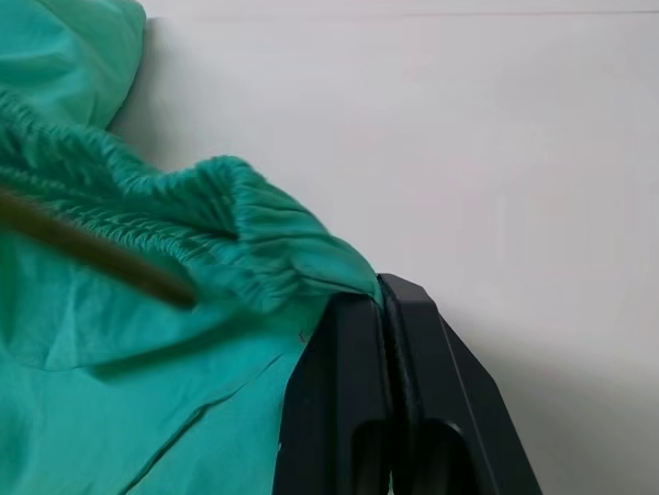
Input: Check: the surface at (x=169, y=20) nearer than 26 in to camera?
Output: Yes.
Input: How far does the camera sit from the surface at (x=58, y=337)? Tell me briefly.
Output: Its depth is about 5.3 in.
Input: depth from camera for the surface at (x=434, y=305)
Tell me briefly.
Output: Approximately 2.9 in.
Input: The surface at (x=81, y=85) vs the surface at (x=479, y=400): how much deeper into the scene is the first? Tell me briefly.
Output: Just about 5.5 in.
